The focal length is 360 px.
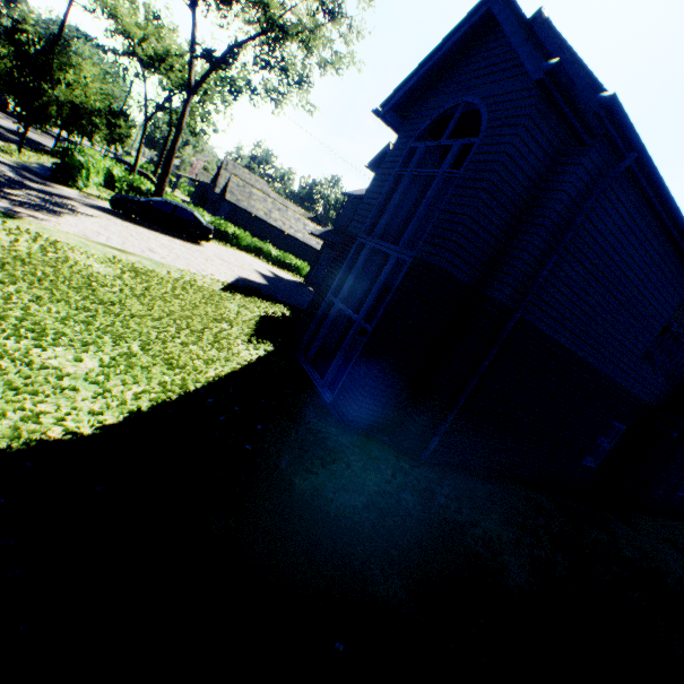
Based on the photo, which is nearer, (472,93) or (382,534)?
(382,534)

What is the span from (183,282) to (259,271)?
7809 millimetres

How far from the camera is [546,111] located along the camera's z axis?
603 centimetres

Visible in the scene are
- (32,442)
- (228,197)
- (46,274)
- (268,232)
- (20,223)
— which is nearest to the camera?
(32,442)

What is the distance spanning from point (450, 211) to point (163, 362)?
6113 millimetres

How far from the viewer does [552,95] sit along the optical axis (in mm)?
5447

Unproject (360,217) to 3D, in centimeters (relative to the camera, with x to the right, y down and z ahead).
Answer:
(48, -329, 951)

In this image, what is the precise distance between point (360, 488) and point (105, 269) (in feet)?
30.2

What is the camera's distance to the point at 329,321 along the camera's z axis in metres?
9.10

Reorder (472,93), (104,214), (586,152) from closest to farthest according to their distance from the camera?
(586,152)
(472,93)
(104,214)

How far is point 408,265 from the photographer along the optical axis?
7.18m

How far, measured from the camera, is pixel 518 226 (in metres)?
6.77

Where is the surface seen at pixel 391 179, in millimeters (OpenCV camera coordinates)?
(1234, -4039, 8876)

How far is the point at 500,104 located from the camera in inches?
258

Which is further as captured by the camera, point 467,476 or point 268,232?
point 268,232

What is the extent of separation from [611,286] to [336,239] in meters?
16.8

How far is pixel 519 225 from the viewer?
6.75 m

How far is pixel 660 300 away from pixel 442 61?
25.9ft

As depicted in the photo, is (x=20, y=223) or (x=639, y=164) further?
(x=20, y=223)

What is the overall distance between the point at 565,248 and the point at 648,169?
5.88 feet

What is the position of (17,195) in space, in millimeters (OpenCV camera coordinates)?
(-12057, -5463, 13547)

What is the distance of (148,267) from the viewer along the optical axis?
12.5 metres

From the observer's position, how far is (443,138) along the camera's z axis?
768cm
